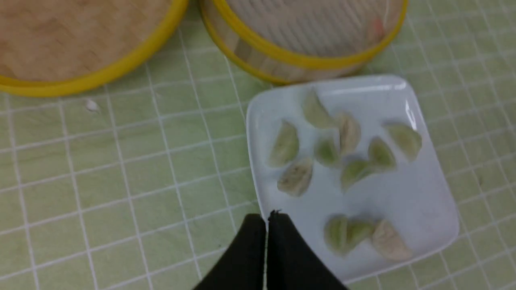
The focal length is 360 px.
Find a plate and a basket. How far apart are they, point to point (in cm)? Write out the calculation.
Plate: at (404, 195), depth ≈ 45.0 cm
Basket: at (294, 40), depth ≈ 44.5 cm
Difference in the image plane ≈ 23.3 cm
Depth difference = 45.0 - 44.5 = 0.5 cm
Distance = √(difference in the image plane² + depth difference²) = √(23.3² + 0.5²) = 23.3 cm
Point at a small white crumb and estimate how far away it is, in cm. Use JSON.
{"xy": [92, 107], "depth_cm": 39.3}
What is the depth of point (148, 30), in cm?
36.2
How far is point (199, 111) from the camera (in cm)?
41.9
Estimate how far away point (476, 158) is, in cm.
49.9
